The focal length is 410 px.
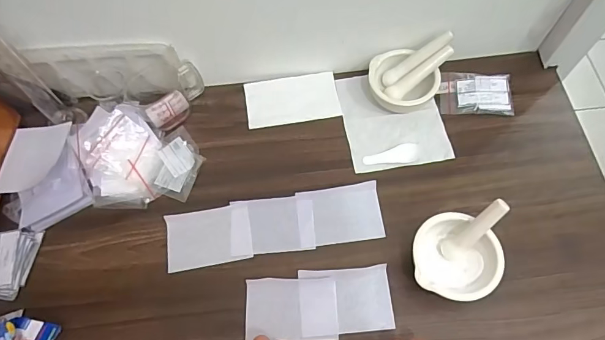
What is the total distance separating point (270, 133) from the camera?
0.606 meters

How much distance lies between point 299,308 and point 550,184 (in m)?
0.371

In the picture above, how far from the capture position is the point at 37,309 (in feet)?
1.624

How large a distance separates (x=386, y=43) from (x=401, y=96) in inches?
3.54

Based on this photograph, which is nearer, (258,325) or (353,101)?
(258,325)

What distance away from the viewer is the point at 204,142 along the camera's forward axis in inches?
23.33

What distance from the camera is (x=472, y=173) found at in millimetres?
551

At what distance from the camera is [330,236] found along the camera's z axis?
530 mm

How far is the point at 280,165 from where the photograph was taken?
0.590 meters

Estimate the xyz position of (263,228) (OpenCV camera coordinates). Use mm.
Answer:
(-52, 78, 539)

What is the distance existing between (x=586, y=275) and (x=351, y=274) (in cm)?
28.3

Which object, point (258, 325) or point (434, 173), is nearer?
point (258, 325)

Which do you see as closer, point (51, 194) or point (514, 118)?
point (51, 194)

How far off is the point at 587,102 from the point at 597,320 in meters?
1.384

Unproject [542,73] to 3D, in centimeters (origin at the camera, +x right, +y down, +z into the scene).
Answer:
(36.9, -14.9, 62.5)

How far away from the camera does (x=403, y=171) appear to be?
557 mm

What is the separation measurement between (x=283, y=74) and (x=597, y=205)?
0.473 m

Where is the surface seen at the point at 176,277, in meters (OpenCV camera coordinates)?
(-0.160, 0.136, 0.515)

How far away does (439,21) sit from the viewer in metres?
0.572

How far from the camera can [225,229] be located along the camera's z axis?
0.542 meters

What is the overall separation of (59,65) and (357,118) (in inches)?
16.80
